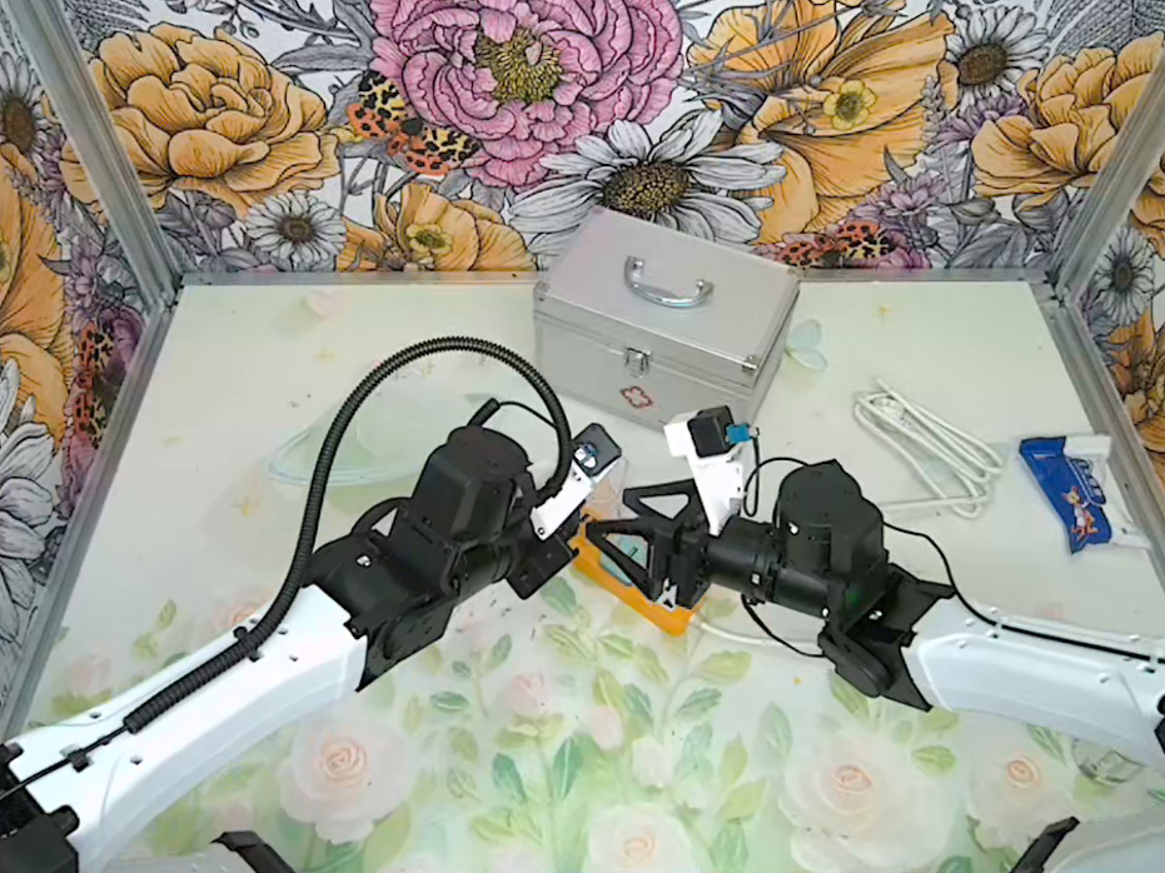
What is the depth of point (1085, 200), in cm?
119.1
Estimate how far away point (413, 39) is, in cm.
101.6
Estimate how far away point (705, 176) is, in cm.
115.7
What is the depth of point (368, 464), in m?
1.061
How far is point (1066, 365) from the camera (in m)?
1.160
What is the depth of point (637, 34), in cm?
101.5
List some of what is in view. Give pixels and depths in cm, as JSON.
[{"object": "white power strip cable", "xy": [957, 470], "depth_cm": 103.1}, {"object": "blue snack packet", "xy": [1074, 488], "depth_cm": 99.7}]
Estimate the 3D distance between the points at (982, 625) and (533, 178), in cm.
74.9
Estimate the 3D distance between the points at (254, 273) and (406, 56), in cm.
40.8
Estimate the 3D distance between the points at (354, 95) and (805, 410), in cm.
62.7
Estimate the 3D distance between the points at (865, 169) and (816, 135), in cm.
9.1
